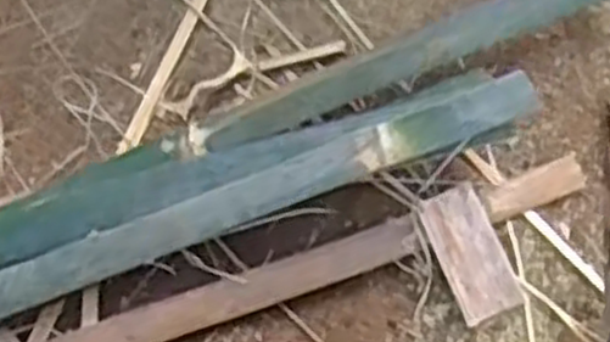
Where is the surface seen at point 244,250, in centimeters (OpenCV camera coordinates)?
(-4.0, 5.2, 63.7)

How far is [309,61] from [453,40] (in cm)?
11.1

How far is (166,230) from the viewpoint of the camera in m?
0.601

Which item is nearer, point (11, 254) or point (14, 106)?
point (11, 254)

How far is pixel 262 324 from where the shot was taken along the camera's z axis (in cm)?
62.1

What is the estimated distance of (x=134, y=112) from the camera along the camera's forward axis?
69.2cm

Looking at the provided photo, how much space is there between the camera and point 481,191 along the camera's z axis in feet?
2.081

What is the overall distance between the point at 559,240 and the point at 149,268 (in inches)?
10.51

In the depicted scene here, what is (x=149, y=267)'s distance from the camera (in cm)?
62.7

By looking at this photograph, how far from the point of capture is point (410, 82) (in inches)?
26.65

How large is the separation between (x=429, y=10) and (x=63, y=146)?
27.8 centimetres

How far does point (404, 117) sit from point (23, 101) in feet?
0.937

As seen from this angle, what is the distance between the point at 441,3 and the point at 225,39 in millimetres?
160

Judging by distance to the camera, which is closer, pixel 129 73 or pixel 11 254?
pixel 11 254

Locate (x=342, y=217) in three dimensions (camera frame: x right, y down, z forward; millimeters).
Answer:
(25, 31, 648)

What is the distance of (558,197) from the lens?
0.632 metres

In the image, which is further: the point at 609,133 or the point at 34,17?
the point at 34,17

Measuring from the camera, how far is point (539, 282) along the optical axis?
61.4 cm

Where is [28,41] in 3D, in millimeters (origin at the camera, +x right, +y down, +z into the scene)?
(-204, -95, 728)

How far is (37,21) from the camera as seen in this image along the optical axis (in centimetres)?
72.9

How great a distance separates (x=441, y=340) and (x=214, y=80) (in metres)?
0.240
